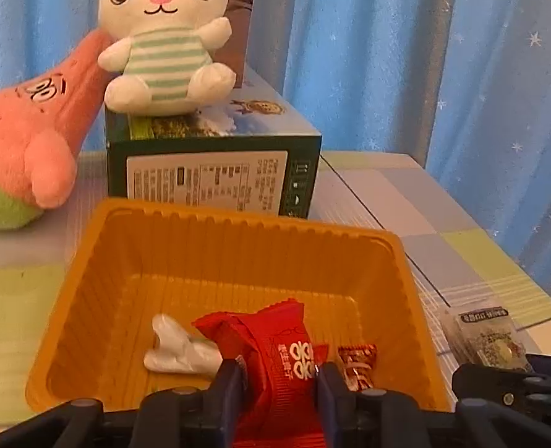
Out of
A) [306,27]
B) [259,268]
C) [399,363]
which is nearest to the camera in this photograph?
[399,363]

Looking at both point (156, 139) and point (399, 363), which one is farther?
point (156, 139)

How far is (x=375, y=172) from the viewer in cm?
68.7

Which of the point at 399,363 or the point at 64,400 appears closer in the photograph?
the point at 64,400

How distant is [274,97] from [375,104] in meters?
0.32

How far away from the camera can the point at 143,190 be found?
1.338 feet

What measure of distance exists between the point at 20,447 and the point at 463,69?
2.727ft

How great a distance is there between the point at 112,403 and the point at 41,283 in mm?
156

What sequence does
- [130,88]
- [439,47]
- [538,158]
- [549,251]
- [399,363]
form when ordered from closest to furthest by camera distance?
[399,363] < [130,88] < [439,47] < [538,158] < [549,251]

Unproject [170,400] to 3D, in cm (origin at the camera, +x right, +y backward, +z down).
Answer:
(-2.3, -9.4, 3.8)

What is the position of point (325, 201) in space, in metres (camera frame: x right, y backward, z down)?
(0.065, -0.596, -0.030)

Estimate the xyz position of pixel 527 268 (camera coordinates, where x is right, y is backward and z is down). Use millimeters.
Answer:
(637, -1039, 104)

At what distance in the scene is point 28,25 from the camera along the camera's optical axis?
0.65 meters

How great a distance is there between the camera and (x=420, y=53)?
67.5 cm

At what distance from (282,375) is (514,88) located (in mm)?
803

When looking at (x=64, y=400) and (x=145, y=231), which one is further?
(x=145, y=231)

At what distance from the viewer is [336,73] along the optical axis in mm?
779

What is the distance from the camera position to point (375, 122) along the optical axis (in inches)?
31.22

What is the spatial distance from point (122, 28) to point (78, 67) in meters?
0.11

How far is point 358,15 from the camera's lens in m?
0.72

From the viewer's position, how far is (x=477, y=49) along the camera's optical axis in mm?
718

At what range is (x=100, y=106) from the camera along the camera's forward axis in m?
0.49

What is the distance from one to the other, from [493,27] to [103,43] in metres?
0.63
